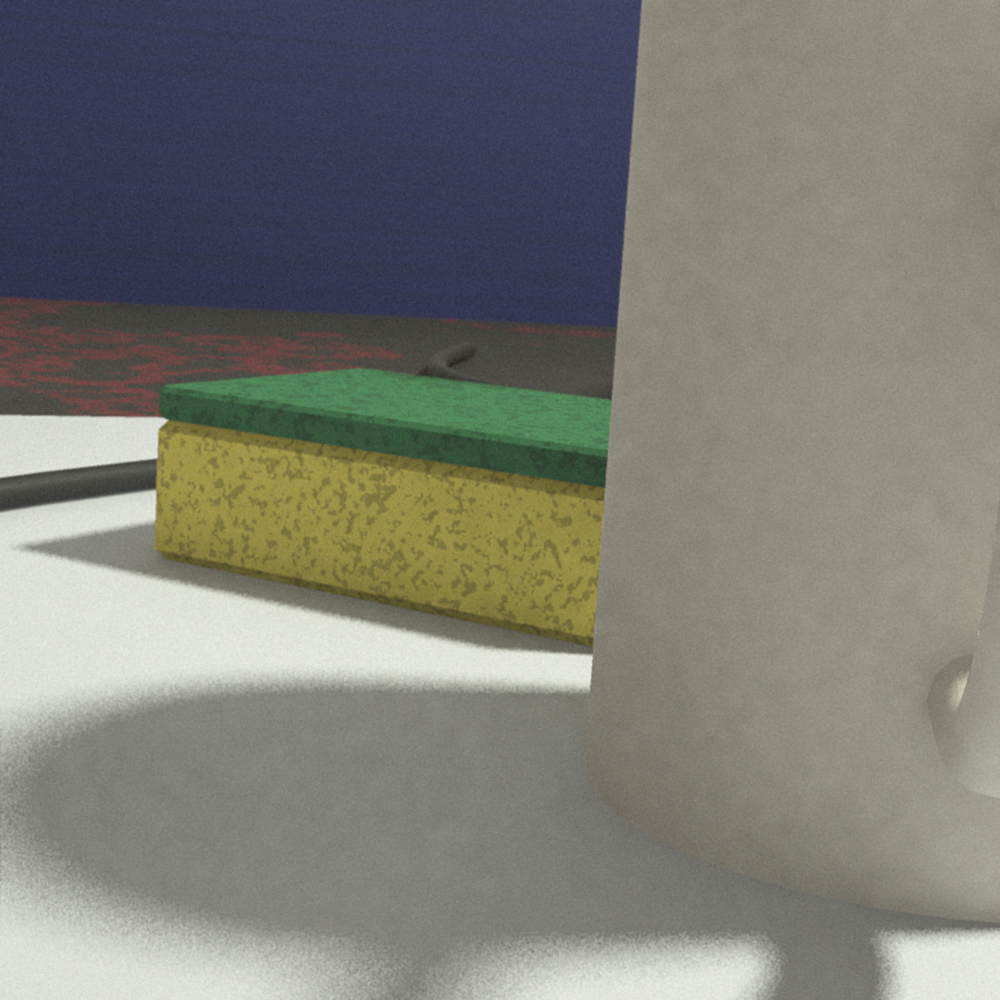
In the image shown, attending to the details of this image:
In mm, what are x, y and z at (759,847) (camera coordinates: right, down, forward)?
(28, 37, 195)

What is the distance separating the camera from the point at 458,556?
0.300 meters

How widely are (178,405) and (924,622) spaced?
177mm

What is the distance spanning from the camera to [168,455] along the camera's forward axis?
33.0 centimetres

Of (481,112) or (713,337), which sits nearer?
(713,337)

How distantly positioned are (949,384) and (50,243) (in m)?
0.822

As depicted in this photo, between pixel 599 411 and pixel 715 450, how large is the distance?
14.0cm

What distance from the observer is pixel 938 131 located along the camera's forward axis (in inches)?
6.97

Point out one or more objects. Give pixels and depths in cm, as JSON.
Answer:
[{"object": "sponge", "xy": [392, 492], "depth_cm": 30.5}]

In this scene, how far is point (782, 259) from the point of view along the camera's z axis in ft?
0.613

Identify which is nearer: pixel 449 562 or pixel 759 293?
pixel 759 293

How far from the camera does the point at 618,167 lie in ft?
3.304

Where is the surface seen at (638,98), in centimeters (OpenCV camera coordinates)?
(1.6, -4.6, 21.1)

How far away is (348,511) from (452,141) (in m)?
0.701

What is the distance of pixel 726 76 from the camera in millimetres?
191

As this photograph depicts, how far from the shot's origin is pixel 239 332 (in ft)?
2.718

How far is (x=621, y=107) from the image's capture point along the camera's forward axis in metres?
1.002

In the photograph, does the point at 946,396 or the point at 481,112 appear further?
the point at 481,112
